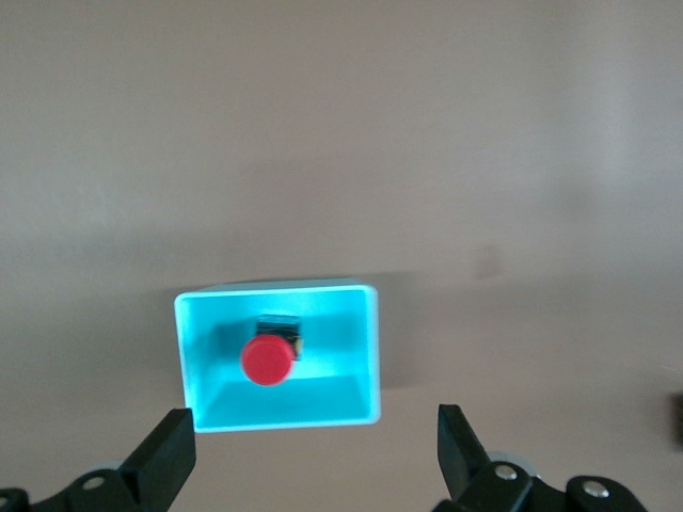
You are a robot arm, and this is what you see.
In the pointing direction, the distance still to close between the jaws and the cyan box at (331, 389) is 0.20 meters.
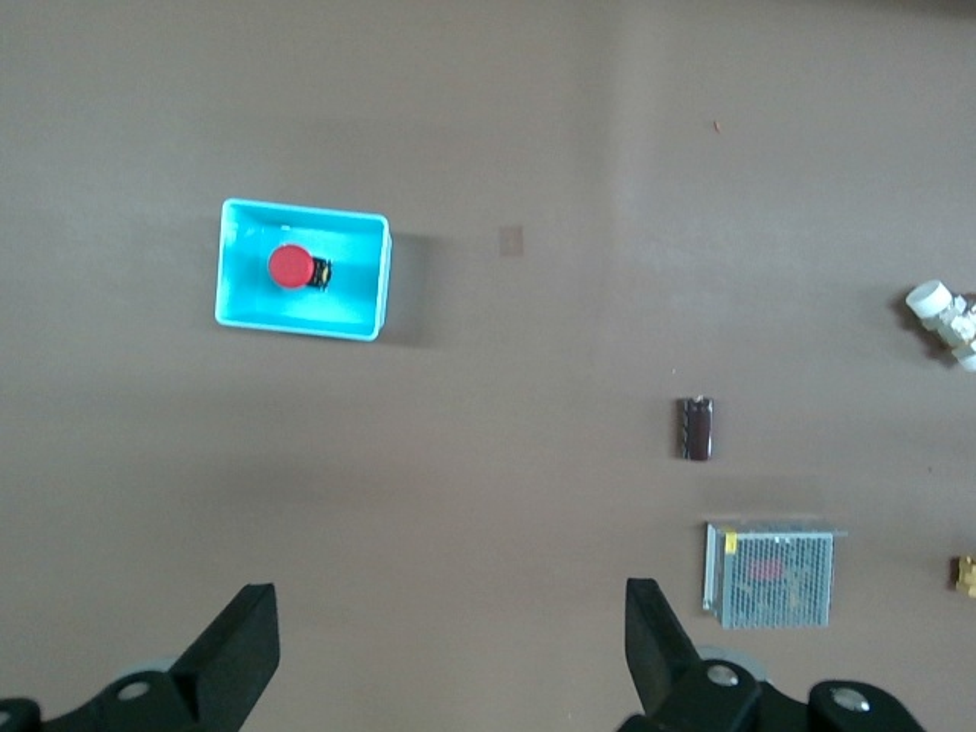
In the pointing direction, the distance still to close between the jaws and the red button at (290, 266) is 0.36 meters.
